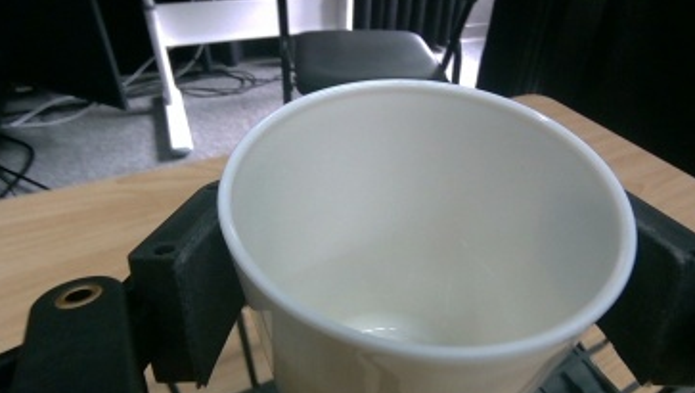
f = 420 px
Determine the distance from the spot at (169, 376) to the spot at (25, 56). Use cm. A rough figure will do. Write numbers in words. One hundred eighty-eight centimetres
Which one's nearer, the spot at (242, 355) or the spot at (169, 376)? The spot at (169, 376)
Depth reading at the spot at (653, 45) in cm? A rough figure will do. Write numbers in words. One hundred eleven centimetres
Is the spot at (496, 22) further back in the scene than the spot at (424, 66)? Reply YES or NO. YES
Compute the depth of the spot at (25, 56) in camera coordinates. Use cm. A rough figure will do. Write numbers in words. One hundred fifty centimetres
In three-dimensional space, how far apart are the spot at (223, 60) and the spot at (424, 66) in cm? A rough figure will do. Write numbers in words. One hundred twenty-seven centimetres
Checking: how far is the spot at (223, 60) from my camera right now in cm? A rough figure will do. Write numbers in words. One hundred ninety-six centimetres
